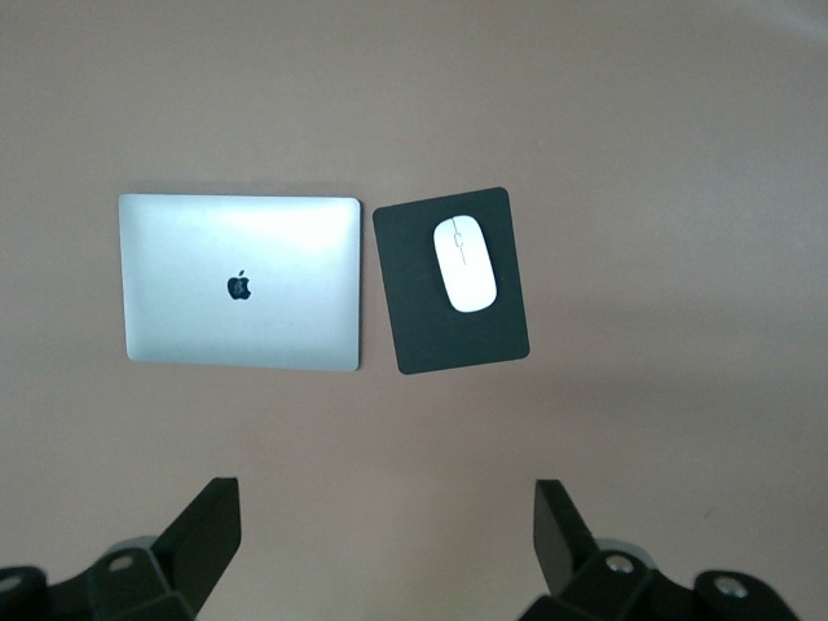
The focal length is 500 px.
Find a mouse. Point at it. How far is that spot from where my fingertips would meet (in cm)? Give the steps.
Where the fingertips would meet: at (386, 505), depth ≈ 16.4 cm
Mouse: at (461, 249), depth ≈ 58.4 cm
Ahead = object depth - fingertip depth = 58.4 - 16.4 = 42.0 cm
Right of the fingertips ≈ 6.0 cm
Down from the fingertips ≈ -14.0 cm
Total distance = √(ahead² + right² + down²) = √(42.0² + 6.0² + (-14.0)²) = 44.7 cm
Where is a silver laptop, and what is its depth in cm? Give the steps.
Pixel: (239, 281)
Opposite edges: (123, 280), (358, 284)
Apparent span = √((358 - 123)² + (284 - 280)²) = 235 px
True span ≈ 30.5 cm
Distance from the camera = focal length · true span / apparent span = 500 · 30.5 / 235 = 64.9 cm
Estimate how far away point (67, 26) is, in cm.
60.2
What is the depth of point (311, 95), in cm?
59.3
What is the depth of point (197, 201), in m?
0.61
